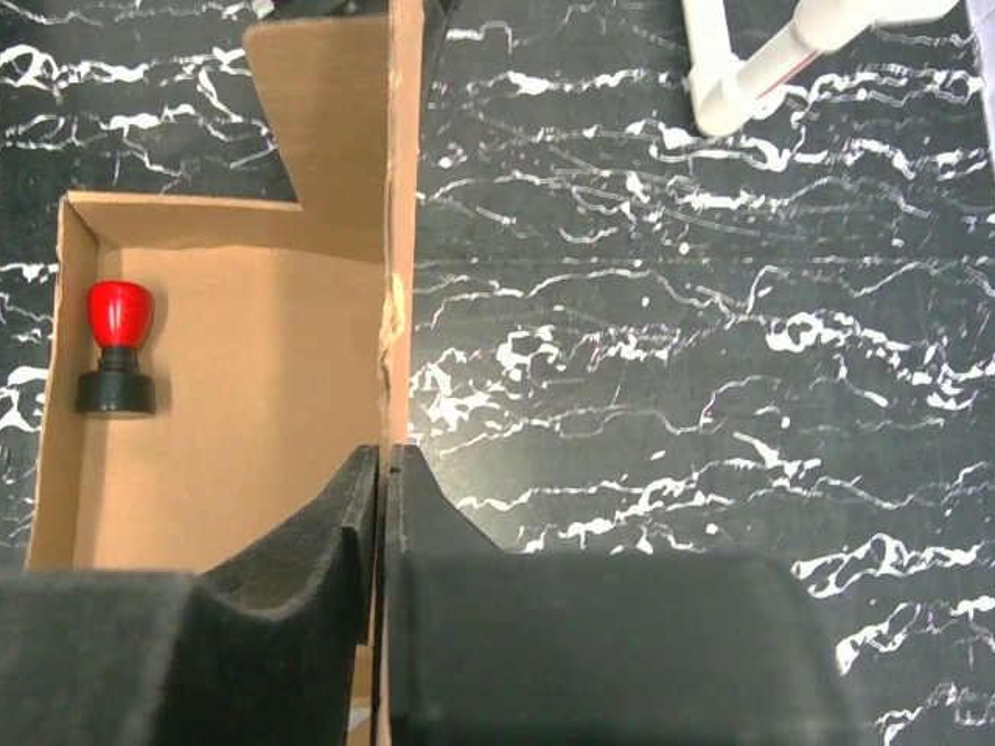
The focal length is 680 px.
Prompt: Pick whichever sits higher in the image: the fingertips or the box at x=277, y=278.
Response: the box at x=277, y=278

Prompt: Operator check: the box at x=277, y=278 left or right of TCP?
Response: left

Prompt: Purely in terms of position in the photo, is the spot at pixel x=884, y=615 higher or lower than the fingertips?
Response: lower

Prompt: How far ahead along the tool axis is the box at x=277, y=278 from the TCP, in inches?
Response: 9.3

